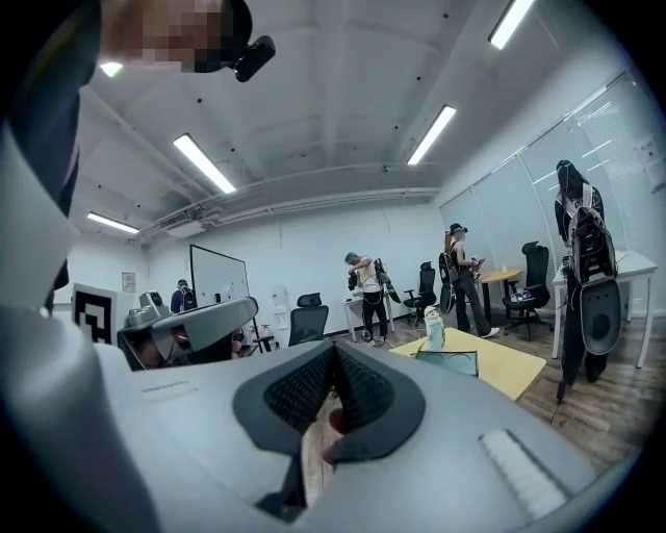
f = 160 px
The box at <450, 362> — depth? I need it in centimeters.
41.1
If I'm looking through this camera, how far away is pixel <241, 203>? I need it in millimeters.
2999
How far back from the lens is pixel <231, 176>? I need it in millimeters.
2469
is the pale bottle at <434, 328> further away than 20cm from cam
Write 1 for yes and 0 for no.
1
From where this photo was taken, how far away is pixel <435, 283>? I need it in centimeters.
303.6
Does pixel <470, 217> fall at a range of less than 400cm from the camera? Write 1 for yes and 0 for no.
1
